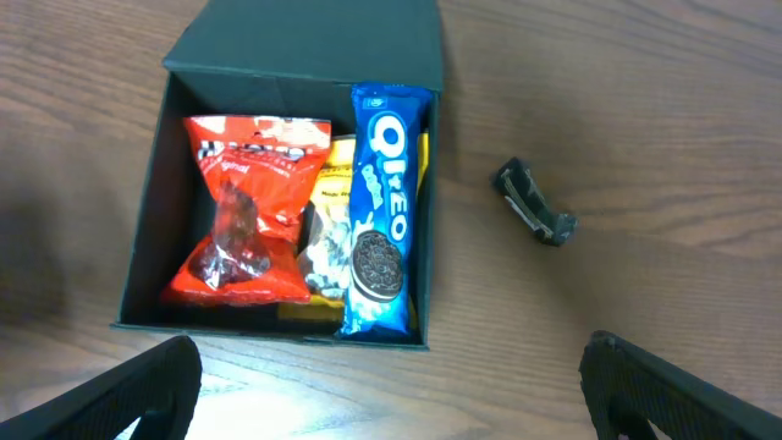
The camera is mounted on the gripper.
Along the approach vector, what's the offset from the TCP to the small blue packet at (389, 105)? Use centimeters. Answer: 20.6 centimeters
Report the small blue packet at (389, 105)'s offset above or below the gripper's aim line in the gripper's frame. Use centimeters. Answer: up by 2.8 centimeters
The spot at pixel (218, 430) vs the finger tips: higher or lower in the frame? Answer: lower
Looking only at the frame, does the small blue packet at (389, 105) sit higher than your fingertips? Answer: yes
